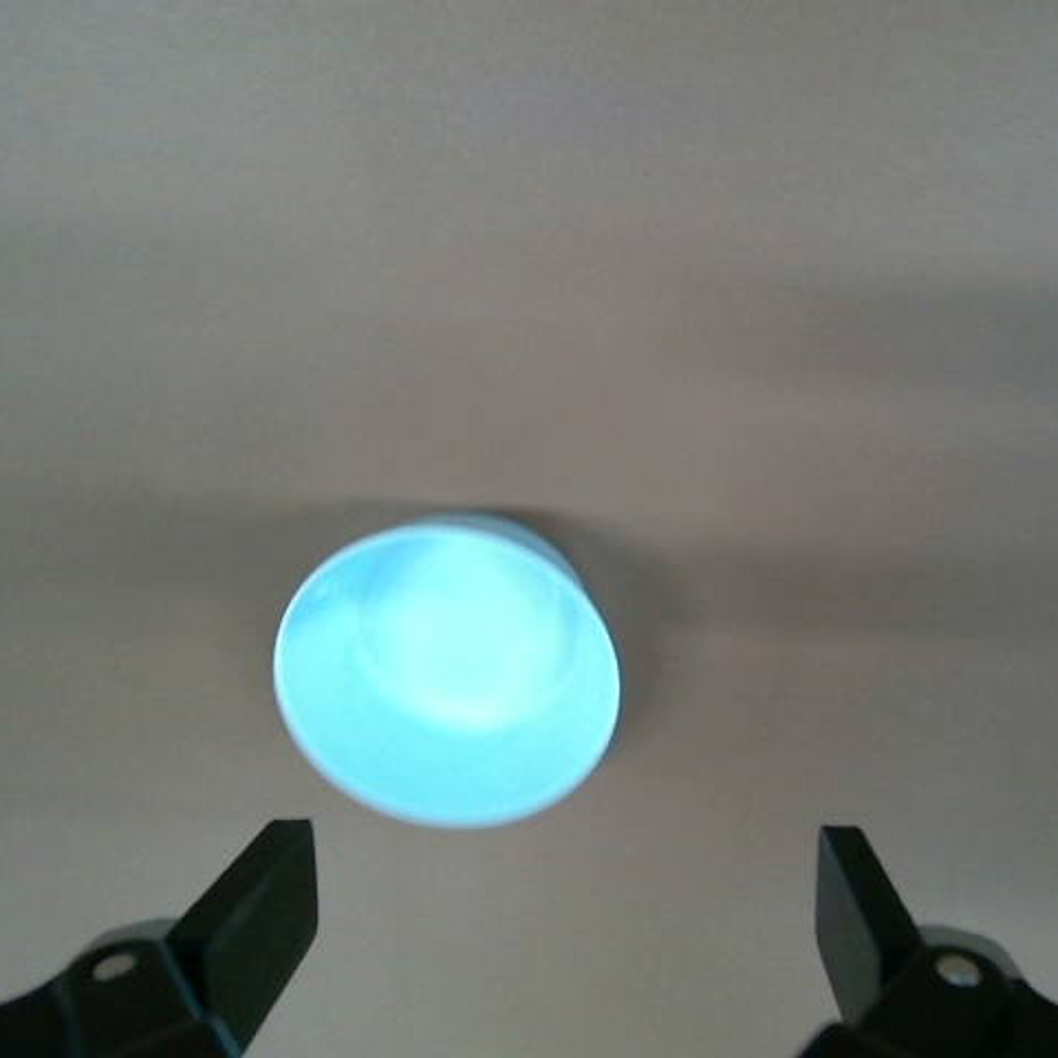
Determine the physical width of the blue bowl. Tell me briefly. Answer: Somewhere near 117 mm.
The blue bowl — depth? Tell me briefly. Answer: About 344 mm.
